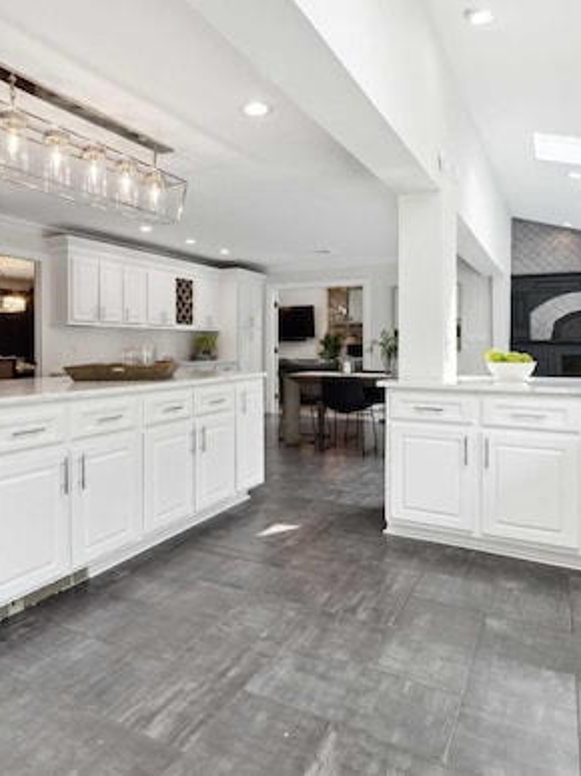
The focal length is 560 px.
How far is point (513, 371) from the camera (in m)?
3.286
